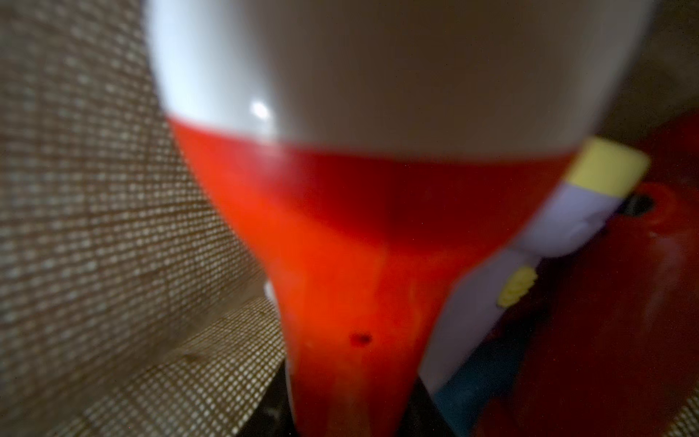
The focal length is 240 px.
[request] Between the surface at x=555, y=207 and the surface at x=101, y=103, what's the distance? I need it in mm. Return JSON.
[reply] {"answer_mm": 125}
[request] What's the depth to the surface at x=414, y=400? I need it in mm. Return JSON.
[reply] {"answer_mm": 66}
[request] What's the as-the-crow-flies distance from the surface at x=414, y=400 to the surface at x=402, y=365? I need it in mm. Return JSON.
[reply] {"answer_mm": 10}
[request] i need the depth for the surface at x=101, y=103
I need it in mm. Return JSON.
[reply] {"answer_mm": 55}
